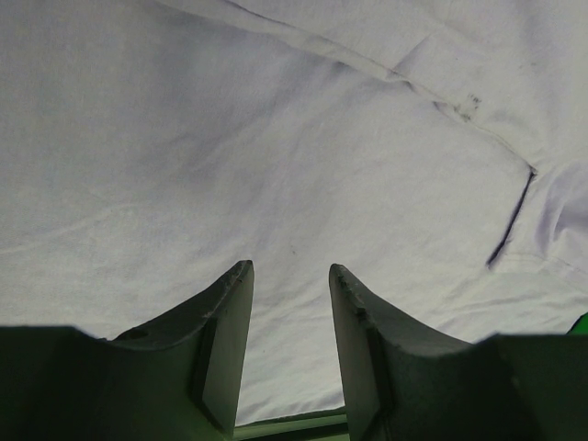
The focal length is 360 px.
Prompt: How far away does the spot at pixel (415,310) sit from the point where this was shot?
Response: 301mm

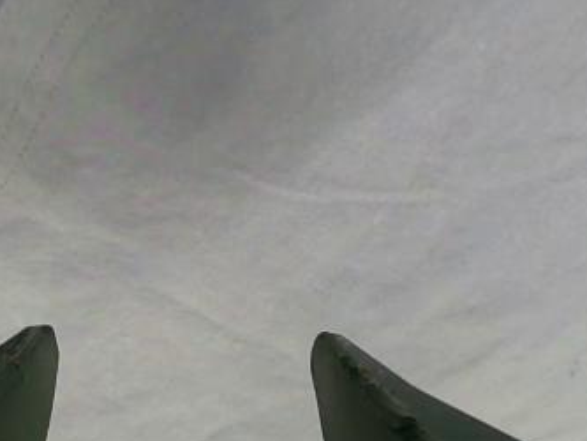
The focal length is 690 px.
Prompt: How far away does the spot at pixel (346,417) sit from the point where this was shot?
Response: 125mm

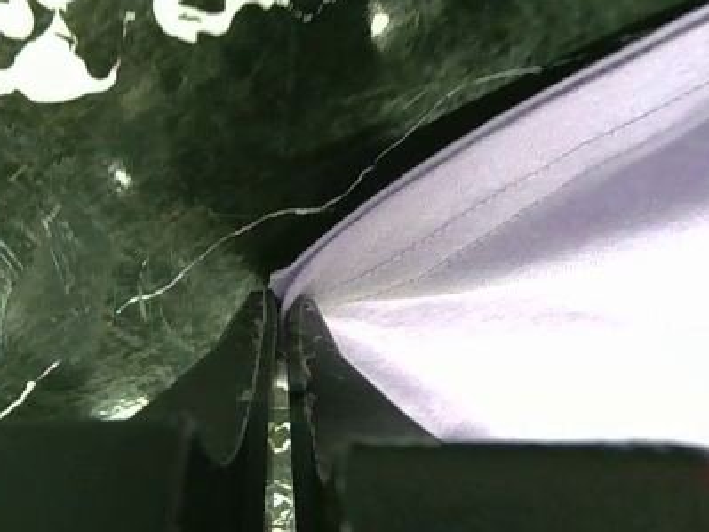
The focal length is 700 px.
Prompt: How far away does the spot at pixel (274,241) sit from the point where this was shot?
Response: 151mm

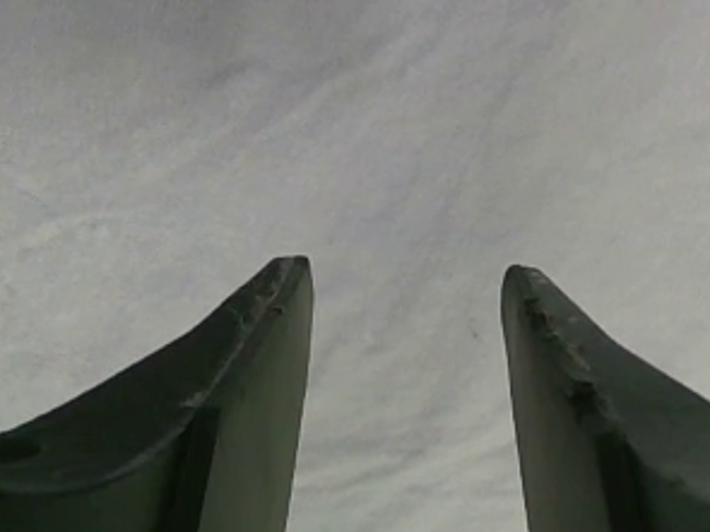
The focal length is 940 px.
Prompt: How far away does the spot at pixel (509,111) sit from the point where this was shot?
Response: 200mm

